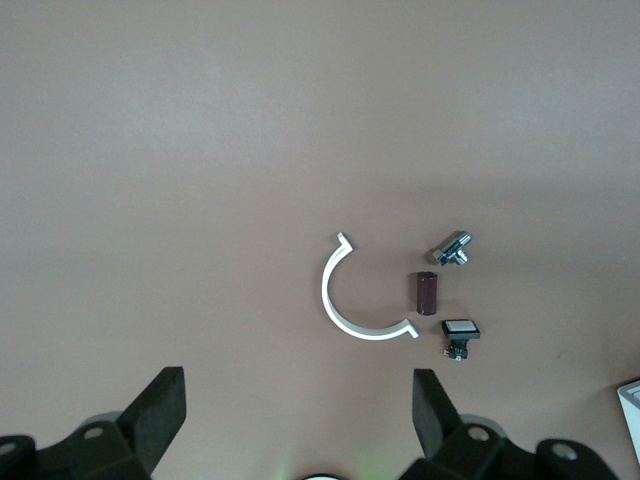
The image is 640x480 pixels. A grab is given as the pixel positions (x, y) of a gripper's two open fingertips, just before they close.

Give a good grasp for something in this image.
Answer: [[410, 292], [440, 291]]

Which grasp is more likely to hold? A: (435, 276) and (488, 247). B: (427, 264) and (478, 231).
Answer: B

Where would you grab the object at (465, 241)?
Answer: [[444, 235], [465, 265]]

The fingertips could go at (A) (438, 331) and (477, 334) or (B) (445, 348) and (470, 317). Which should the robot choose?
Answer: A

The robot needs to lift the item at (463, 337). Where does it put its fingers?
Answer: [[433, 338], [484, 332]]

